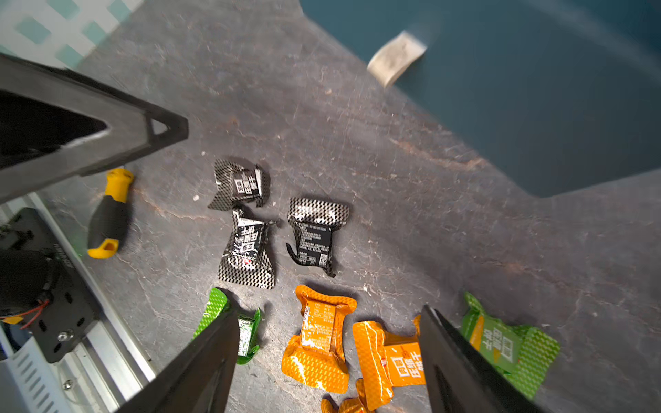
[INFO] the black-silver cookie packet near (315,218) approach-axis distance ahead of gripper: 169 mm
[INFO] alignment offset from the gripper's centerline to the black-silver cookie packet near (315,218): left 13 mm, then down 50 mm
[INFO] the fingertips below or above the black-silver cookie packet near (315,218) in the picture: below
